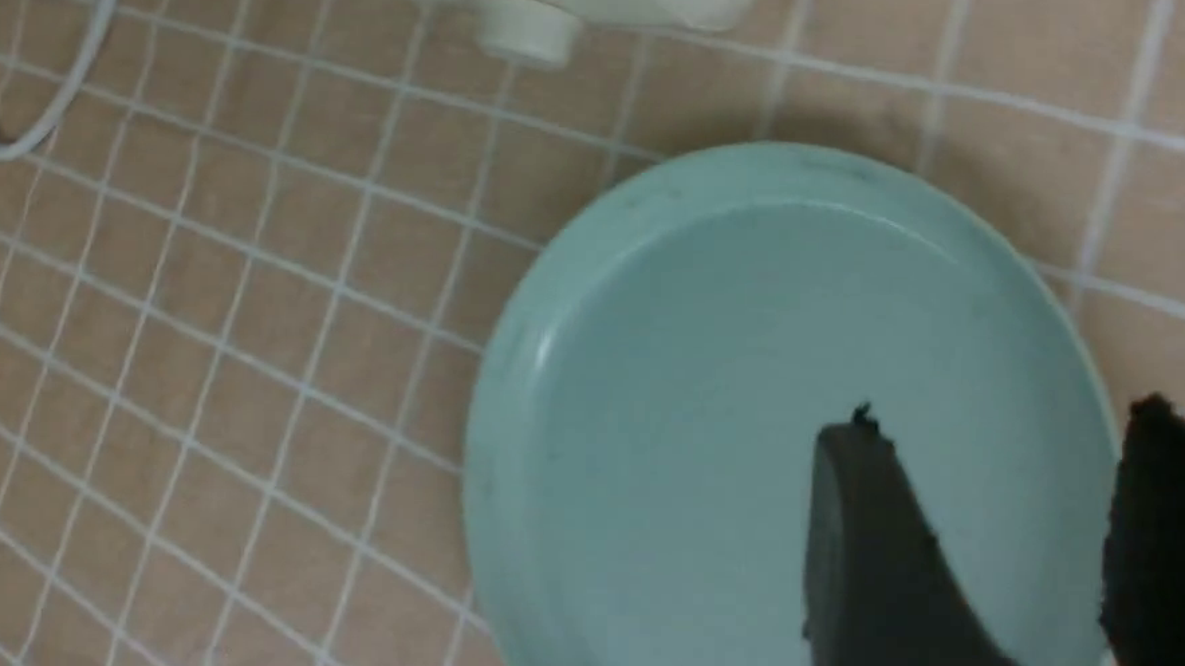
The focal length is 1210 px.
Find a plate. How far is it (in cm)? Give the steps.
Position in the image: (776, 288)
Edge pixels: (472, 411), (1109, 411)
Apparent span = 1109 - 472 = 637 px
Real span ~ 18.6 cm
Depth = focal length * real span / apparent span = 1210 * 18.6 / 637 = 35.3 cm
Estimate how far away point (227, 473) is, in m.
0.465
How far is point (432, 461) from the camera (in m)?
0.414
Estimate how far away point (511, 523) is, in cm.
38.2
